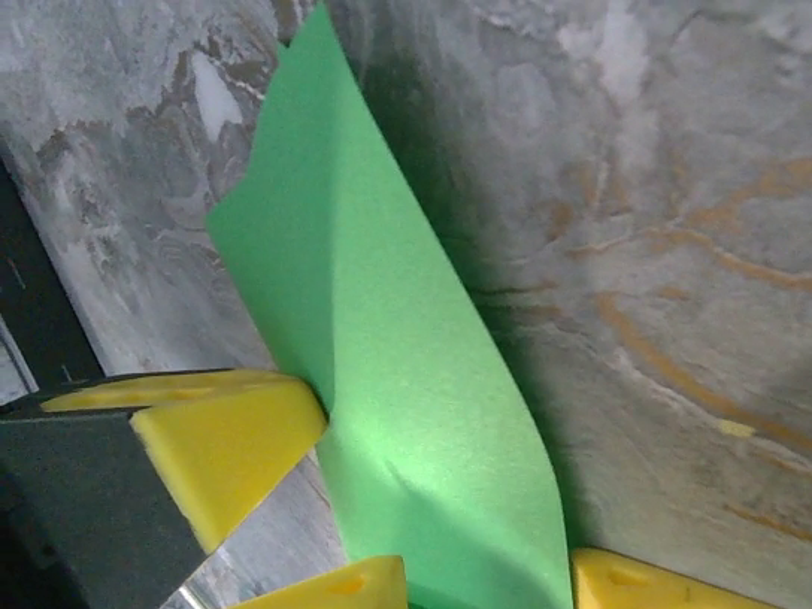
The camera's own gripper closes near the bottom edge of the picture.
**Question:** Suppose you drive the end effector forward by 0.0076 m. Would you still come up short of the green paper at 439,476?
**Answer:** yes

